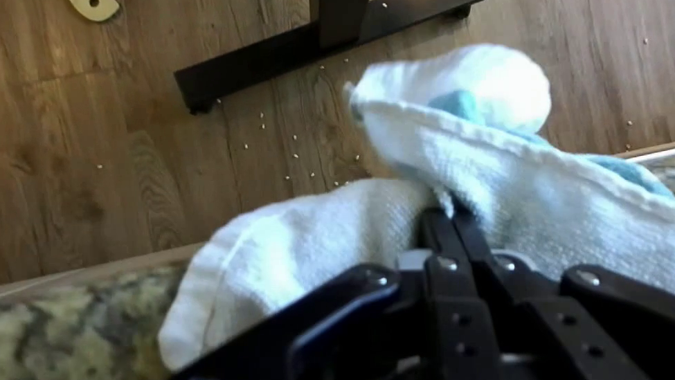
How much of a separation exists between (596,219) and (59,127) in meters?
1.121

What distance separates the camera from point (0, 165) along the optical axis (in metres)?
1.055

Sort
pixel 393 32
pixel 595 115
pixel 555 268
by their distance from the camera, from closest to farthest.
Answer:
pixel 555 268, pixel 393 32, pixel 595 115

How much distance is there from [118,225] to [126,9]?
17.52 inches

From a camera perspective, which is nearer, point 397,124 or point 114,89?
point 397,124

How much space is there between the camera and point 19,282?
41.44 inches

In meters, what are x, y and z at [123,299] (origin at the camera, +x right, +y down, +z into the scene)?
(-0.070, 0.036, 0.170)

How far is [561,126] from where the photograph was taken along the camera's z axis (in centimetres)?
109.4

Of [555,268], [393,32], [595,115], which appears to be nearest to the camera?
[555,268]

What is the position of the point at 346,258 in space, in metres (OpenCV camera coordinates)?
(0.003, 0.021, 0.156)

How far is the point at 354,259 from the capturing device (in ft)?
0.513

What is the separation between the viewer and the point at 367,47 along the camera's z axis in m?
1.063

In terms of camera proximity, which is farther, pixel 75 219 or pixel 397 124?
pixel 75 219

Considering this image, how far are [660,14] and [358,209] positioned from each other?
4.071 feet

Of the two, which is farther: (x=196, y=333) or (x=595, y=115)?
(x=595, y=115)

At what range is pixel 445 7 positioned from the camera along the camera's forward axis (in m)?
1.008

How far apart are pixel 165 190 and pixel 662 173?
3.252ft

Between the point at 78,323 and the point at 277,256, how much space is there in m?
0.070

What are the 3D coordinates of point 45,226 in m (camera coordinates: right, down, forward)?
(-0.594, 0.075, 1.054)

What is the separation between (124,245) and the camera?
1055mm

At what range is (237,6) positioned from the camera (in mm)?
1060

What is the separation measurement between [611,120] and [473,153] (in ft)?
3.655

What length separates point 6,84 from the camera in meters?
1.055
